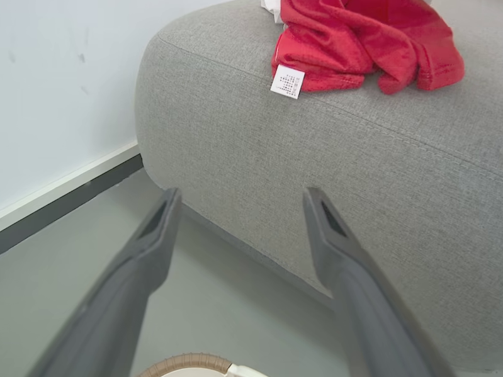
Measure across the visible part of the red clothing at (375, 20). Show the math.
Actual size ≈ 14.7 cm
Opposite edges: (283, 20), (442, 20)
Size in the image = 442 - 283 = 159 px
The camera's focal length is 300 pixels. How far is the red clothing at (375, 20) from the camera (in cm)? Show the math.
Distance from the camera = focal length · actual size / size in the image = 300 · 14.7 / 159 = 27.7 cm
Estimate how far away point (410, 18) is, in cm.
26.7
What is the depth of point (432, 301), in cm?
28.3
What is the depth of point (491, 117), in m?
0.255
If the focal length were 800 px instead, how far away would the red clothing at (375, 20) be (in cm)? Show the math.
Distance from the camera = focal length · actual size / size in the image = 800 · 14.7 / 159 = 74.0 cm
